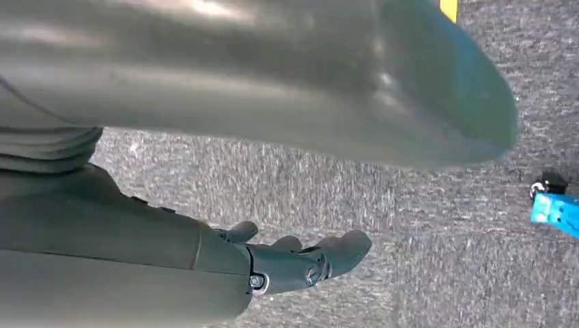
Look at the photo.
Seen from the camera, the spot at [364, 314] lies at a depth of 0.80 m.
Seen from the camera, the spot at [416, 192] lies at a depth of 0.72 m.
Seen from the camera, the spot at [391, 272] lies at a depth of 0.77 m.
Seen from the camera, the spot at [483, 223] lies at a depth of 0.71 m.
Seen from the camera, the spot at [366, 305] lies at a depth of 0.80 m.
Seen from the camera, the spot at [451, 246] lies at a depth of 0.73 m.
